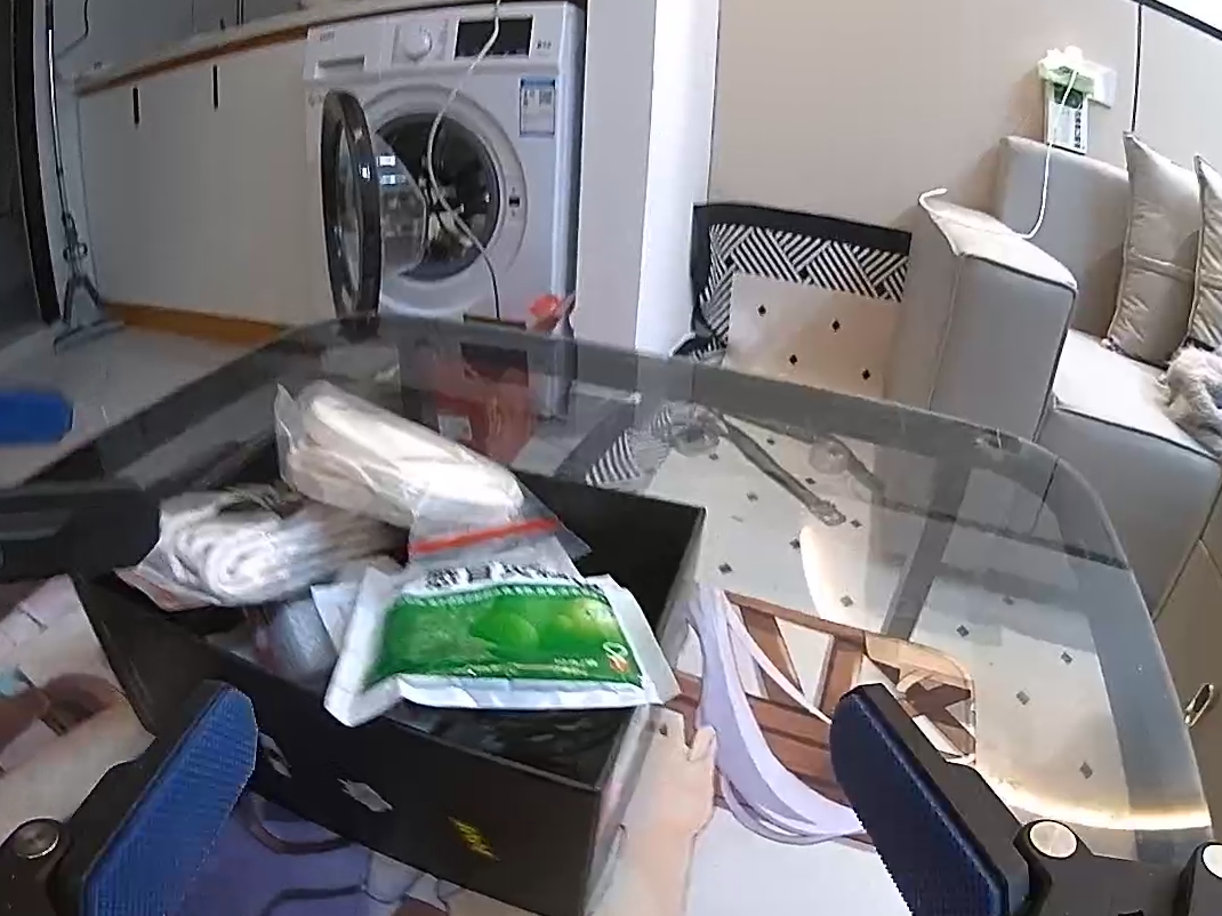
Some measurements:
**To be at the washing machine located at (500, 89), must the green packet go farther from the camera or closer to it?**
farther

**To end up at the washing machine located at (500, 89), does the black box located at (500, 805) have to move farther from the camera or closer to it?**
farther

**From the washing machine located at (500, 89), which vertical direction in the image leads to the green packet? Say up or down.**
down

**Considering only the image's vertical axis, to reach the black box located at (500, 805), which way does the washing machine located at (500, 89) need to move?**
down

